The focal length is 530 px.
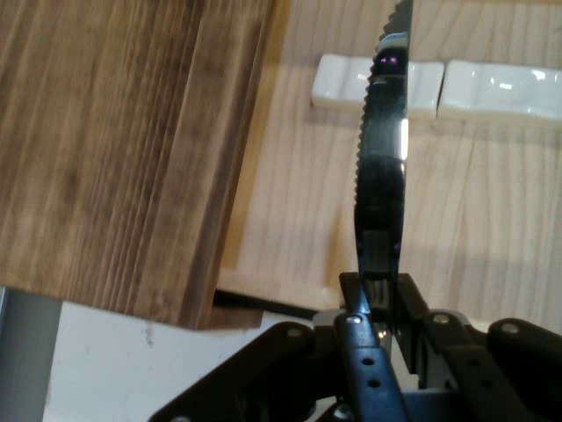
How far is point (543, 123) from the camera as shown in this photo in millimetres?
415

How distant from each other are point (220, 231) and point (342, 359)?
10.13 inches

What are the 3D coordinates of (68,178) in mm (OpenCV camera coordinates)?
(-162, -25, 405)

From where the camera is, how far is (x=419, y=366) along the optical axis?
143 mm

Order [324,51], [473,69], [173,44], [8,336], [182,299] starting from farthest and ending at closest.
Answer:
[8,336] → [324,51] → [473,69] → [173,44] → [182,299]

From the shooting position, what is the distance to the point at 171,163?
1.253 feet

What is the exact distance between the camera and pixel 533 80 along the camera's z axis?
16.38 inches

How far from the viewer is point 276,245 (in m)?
0.463

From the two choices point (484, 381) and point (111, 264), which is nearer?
point (484, 381)

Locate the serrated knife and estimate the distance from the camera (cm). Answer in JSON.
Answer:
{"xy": [381, 168], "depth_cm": 16.0}

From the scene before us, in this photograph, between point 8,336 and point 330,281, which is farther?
point 8,336

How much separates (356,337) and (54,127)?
0.364m

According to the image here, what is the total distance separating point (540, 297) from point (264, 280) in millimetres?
216

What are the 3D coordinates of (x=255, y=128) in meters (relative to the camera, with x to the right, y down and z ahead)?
(-0.024, -0.076, 0.491)

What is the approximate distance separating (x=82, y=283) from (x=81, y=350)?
16.5 cm

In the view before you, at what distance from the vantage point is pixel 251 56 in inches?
14.94

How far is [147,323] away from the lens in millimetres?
504

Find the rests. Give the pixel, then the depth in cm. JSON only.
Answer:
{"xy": [493, 88], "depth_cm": 42.2}

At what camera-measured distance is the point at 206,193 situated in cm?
37.0
